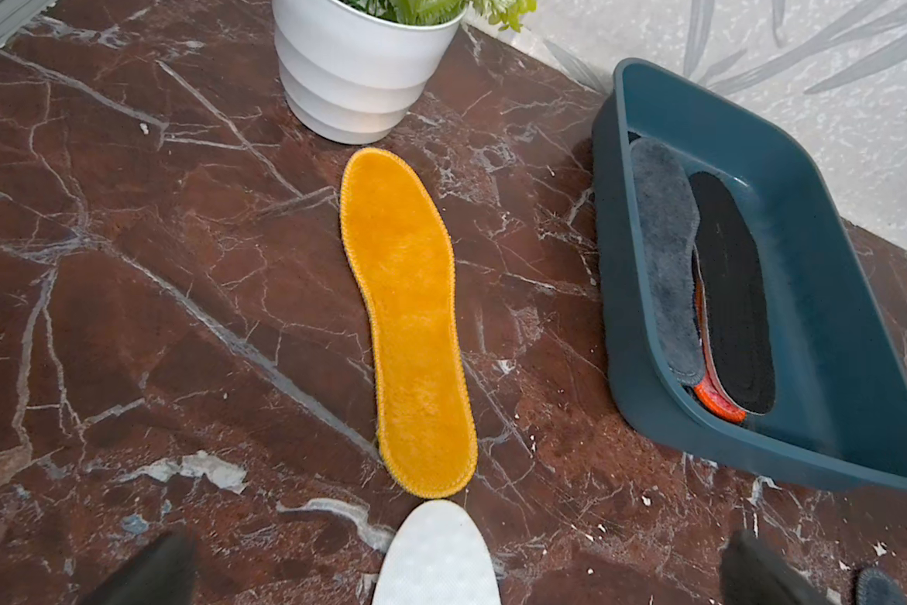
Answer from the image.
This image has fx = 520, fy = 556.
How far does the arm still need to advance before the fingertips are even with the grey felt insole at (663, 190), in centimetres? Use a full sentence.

Only counting the approach direction, the grey felt insole at (663, 190) is forward of the fingertip plane by 38.1 cm.

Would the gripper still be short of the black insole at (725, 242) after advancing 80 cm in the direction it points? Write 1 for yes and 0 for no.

0

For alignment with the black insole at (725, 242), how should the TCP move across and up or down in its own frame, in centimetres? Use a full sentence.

To center the black insole at (725, 242) on the tool axis, the gripper moves 23.8 cm to the right and 10.5 cm down.

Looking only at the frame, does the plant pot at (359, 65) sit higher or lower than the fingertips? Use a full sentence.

The plant pot at (359, 65) is higher in the frame.

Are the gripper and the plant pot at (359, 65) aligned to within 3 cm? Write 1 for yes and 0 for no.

0

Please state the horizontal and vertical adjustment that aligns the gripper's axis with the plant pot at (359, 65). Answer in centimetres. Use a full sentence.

Aligning the claw with the plant pot at (359, 65) in the gripper's frame takes 6.4 cm to the left and 4.6 cm up.

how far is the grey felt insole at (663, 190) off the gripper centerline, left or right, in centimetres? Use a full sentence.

To line the gripper up with the grey felt insole at (663, 190), it needs to move 18.0 cm to the right.

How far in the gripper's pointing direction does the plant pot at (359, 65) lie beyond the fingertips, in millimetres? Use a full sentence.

The fingertips would draw even with the plant pot at (359, 65) after a forward move of 282 mm.

